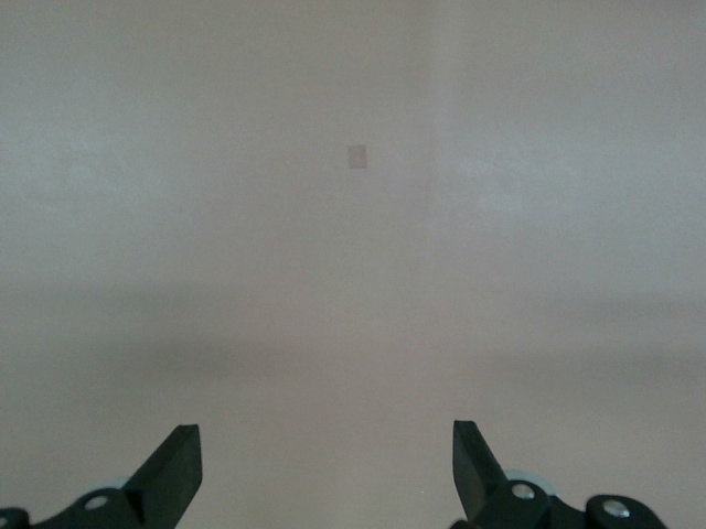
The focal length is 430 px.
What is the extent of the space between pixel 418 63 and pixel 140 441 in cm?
62.0

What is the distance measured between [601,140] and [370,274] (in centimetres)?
35.6

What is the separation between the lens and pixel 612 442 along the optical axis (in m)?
0.612

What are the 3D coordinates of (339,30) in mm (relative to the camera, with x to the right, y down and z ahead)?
(-22, -299, 531)

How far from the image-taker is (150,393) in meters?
0.568

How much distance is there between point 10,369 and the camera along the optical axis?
1.819ft

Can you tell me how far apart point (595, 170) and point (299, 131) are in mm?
395

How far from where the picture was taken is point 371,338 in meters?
0.576

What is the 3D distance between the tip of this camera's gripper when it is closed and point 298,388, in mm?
431

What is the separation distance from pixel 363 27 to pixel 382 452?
56.4 cm

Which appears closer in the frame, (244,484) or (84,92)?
(84,92)

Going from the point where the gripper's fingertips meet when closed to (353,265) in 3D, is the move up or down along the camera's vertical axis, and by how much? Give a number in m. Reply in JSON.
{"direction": "up", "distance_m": 0.068}

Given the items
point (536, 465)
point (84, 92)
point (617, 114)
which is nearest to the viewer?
point (84, 92)

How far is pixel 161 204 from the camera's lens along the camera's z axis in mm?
542

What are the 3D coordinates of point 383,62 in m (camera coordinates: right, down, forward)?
(0.034, -0.262, 0.538)

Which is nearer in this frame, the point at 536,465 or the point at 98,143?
the point at 98,143

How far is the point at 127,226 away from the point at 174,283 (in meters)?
0.093

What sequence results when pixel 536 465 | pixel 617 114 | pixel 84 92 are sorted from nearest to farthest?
pixel 84 92
pixel 617 114
pixel 536 465

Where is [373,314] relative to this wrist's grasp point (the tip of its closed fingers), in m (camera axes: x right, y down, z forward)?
(0.033, -0.002, 0.408)

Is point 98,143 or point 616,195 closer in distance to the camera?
point 98,143

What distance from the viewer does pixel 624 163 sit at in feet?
1.867

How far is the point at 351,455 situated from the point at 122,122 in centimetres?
53.0

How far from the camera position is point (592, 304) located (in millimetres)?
588

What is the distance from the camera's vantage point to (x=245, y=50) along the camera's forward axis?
52.7 cm

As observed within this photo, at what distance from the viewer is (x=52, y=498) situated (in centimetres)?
57.6

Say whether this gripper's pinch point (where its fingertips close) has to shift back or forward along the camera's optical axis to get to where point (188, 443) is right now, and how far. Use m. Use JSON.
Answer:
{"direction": "back", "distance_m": 0.025}

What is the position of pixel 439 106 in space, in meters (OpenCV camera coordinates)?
(0.107, -0.210, 0.548)
